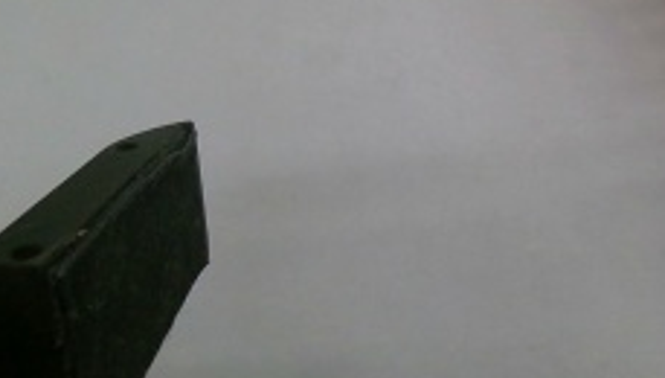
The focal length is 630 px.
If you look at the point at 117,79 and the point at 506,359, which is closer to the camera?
the point at 506,359

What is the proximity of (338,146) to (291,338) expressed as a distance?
0.06 meters

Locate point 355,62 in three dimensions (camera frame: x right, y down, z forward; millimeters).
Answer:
(8, -39, 193)

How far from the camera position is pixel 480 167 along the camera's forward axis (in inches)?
6.44

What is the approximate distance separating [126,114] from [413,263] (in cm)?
9.4

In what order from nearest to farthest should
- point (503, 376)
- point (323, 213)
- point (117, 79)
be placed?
point (503, 376) → point (323, 213) → point (117, 79)

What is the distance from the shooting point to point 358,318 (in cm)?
14.0

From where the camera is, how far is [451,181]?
161 mm

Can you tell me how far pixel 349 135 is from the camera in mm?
174

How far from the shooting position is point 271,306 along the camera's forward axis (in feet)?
0.47

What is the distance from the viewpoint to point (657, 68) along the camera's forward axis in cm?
18.1

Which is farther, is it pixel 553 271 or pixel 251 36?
pixel 251 36

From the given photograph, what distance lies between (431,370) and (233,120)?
0.09 metres

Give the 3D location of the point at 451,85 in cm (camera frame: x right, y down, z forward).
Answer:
(3.6, -3.1, 18.3)

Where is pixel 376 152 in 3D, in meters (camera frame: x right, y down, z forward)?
(0.012, -0.010, 0.169)

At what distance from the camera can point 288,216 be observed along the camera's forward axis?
159mm

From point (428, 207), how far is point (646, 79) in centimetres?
8.3

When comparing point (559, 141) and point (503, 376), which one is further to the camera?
point (559, 141)

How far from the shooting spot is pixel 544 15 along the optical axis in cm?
20.1

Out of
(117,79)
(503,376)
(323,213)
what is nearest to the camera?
(503,376)

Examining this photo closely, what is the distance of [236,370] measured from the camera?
0.14m

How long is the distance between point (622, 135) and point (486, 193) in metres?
0.04

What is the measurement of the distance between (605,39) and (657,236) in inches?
3.00
